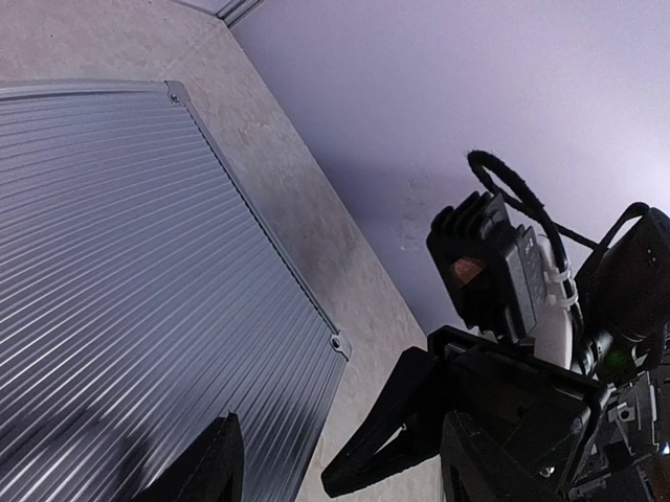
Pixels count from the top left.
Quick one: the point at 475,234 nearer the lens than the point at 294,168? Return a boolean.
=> True
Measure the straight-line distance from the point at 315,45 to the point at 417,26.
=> 18 cm
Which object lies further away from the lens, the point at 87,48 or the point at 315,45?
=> The point at 315,45
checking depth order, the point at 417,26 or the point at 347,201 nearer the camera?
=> The point at 417,26
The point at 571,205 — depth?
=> 56 cm
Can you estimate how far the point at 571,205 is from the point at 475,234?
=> 58 cm
